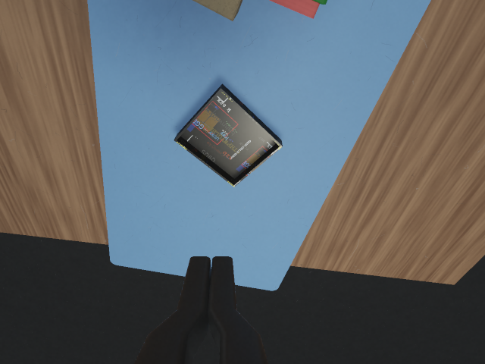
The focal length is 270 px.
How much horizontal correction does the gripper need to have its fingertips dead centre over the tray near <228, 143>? 3 mm
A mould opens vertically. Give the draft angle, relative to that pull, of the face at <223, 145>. 90 degrees
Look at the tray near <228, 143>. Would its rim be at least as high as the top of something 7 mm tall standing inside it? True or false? True
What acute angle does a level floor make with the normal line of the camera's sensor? 54 degrees
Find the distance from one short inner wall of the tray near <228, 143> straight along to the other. 64 mm
